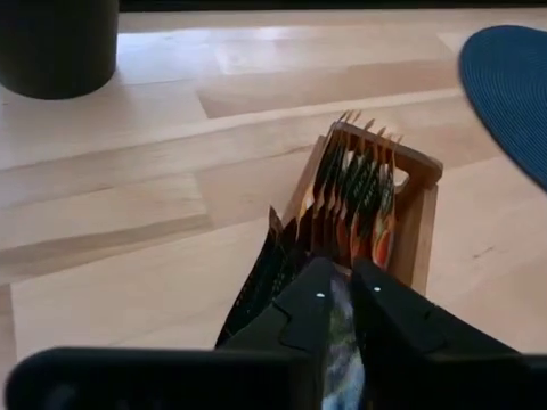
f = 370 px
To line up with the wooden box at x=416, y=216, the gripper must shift right.
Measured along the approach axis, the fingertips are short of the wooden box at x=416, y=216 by 4 inches.
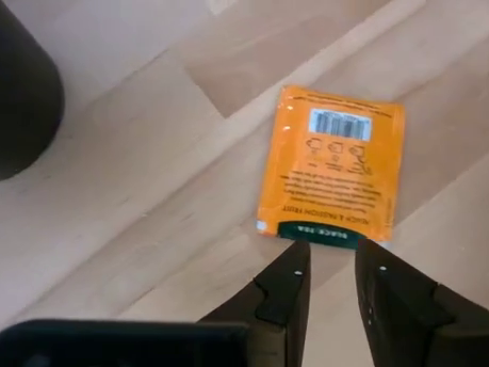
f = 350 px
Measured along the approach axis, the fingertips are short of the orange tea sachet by 3 inches.
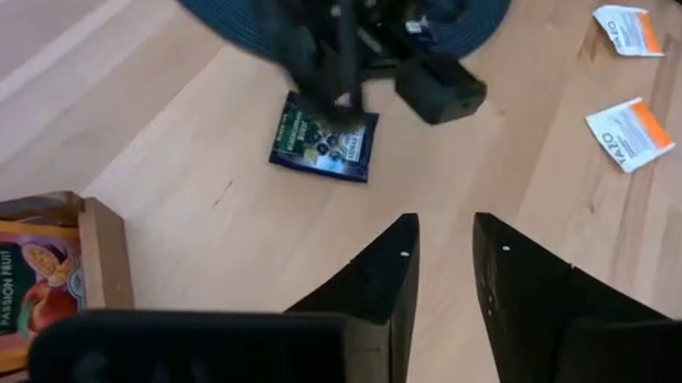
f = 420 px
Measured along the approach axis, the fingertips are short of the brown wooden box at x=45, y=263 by 3 inches.
